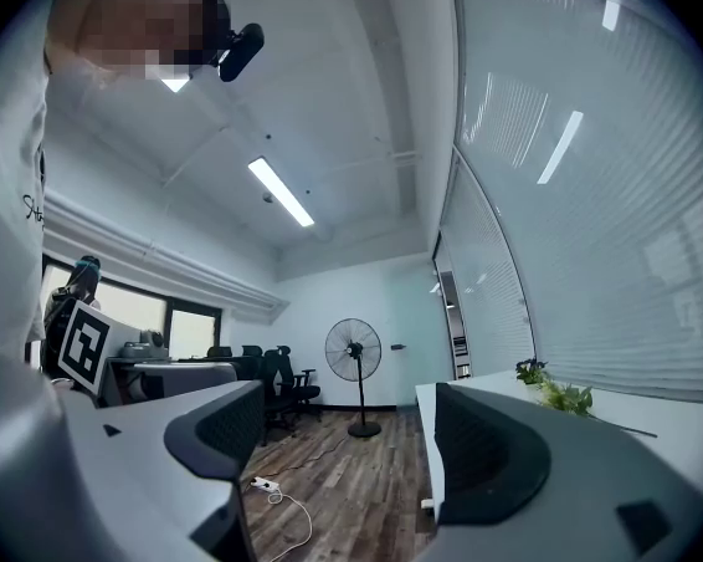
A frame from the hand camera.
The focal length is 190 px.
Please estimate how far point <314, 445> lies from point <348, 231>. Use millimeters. Looks like 3396 millimeters.
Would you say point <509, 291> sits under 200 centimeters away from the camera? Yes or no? Yes
